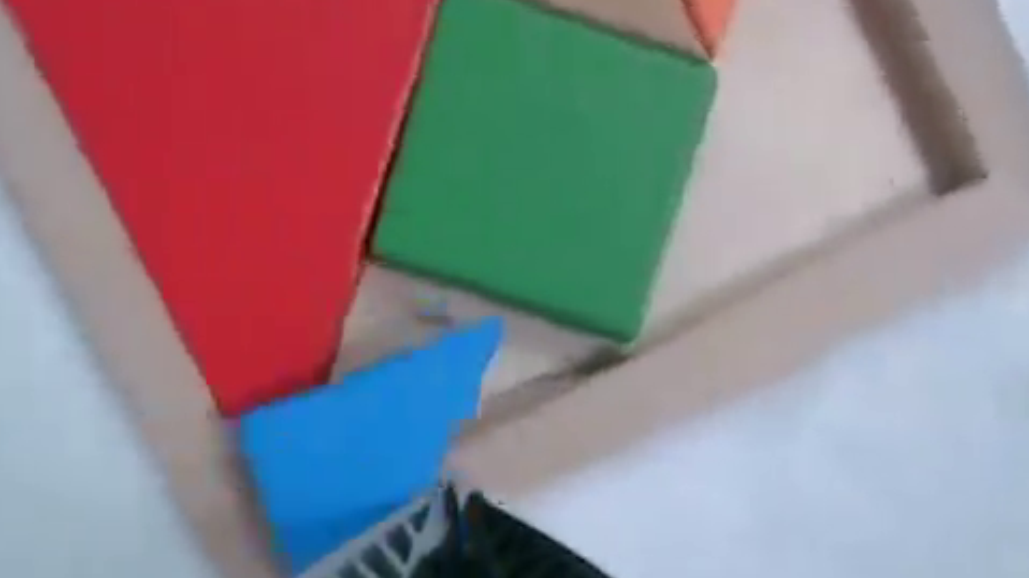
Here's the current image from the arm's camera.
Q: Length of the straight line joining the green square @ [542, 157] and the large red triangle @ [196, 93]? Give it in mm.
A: approx. 41 mm
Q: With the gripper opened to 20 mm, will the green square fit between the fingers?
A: no
